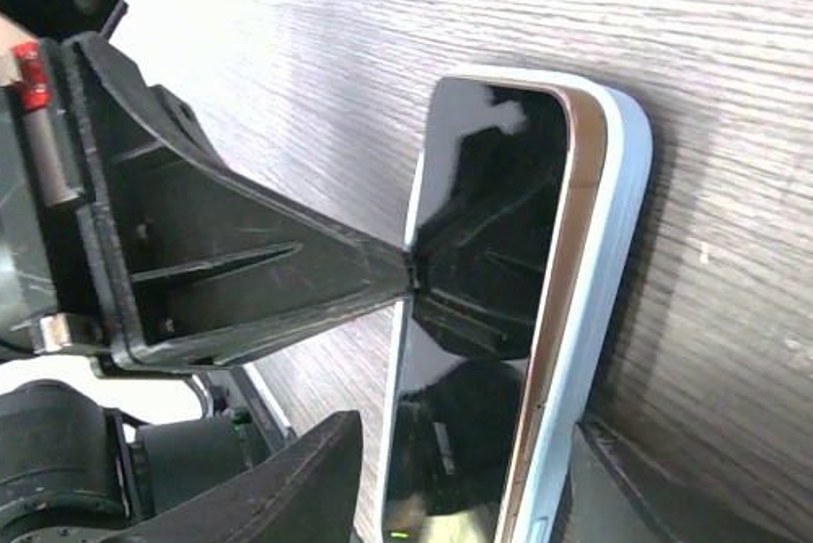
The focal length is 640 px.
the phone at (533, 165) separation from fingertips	2.4 inches
